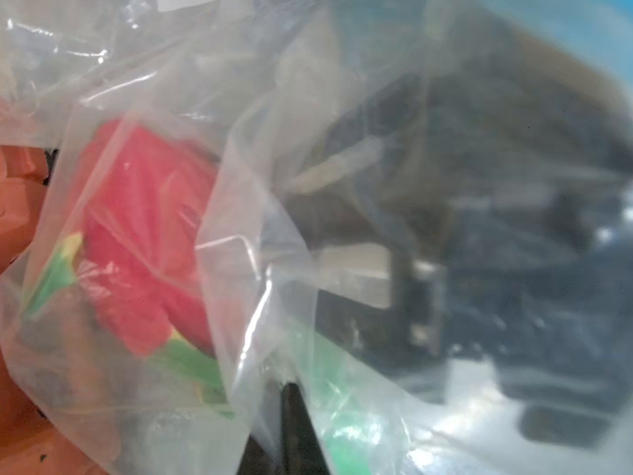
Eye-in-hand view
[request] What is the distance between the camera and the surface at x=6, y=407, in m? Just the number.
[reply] 0.135
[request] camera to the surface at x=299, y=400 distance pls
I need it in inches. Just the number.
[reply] 3.3
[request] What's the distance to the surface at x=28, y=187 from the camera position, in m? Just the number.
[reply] 0.147
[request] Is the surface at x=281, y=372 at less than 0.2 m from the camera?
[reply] yep
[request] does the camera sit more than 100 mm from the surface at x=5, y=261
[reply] yep
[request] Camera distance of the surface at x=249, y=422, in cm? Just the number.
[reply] 8.6
